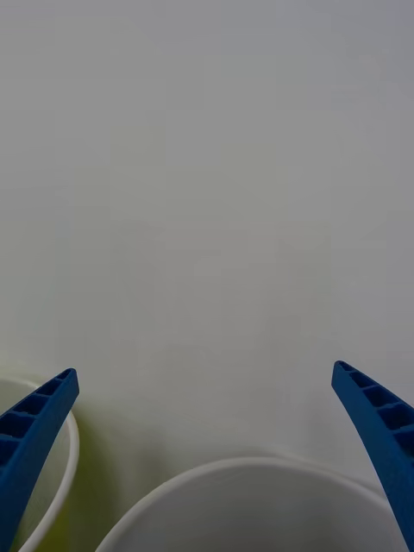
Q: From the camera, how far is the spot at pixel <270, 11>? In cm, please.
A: 22.1
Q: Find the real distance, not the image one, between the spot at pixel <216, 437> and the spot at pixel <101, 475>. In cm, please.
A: 11.3
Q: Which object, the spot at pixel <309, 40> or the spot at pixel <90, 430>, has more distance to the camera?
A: spot at pixel <90, 430>
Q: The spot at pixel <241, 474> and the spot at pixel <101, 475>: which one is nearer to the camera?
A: spot at pixel <241, 474>
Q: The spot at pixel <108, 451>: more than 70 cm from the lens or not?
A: no
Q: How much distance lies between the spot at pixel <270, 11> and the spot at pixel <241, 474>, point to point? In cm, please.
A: 29.9
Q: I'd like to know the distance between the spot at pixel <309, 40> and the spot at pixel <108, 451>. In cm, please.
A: 33.3
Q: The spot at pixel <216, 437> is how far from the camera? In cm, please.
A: 24.6
